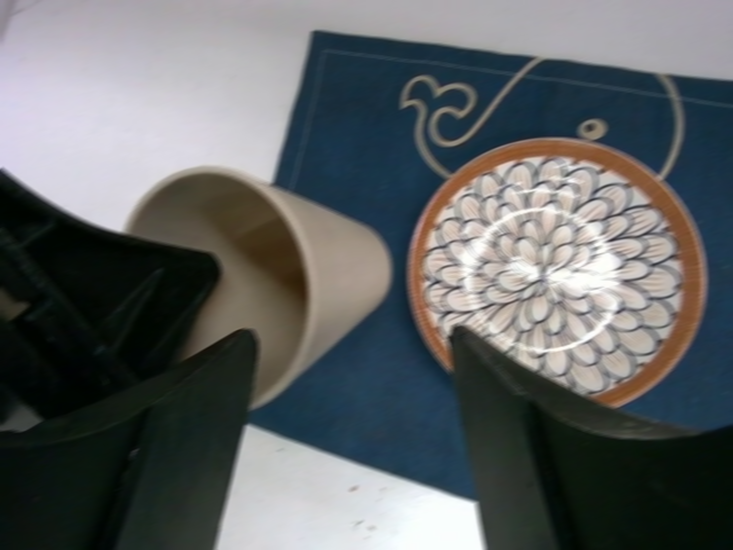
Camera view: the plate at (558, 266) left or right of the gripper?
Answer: right
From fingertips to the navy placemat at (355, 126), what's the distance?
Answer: 0.305 m
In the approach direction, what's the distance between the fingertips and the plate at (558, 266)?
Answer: 0.152 m
